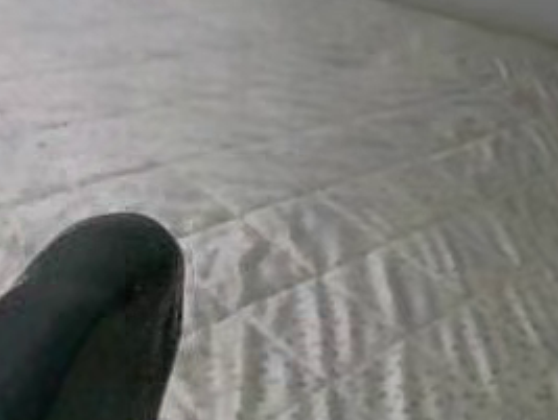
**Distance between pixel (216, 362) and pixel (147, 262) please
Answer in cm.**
Roughly 53.6 centimeters.

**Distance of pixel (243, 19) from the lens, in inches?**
Pixel (243, 19) sits about 46.3 inches away.

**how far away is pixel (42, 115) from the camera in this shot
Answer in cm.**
84.2 centimeters.

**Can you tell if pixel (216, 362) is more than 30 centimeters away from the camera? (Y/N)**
Y

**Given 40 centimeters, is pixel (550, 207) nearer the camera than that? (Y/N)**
N

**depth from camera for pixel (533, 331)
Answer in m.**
Maybe 0.738 meters.

